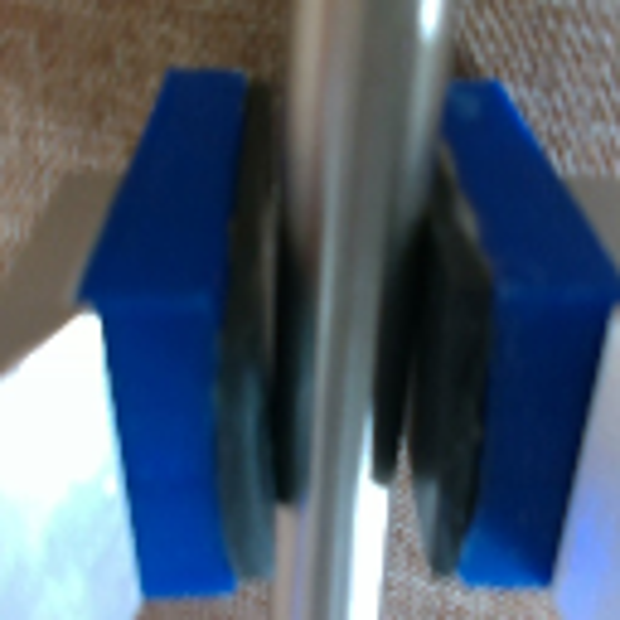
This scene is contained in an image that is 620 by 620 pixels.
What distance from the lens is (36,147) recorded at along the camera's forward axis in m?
0.101

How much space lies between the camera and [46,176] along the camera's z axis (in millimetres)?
102

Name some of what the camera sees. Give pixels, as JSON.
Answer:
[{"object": "thin silver bar handle", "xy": [365, 123]}]

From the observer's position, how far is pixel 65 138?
0.330 ft

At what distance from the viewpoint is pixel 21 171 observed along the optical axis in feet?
0.335

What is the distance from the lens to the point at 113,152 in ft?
0.329
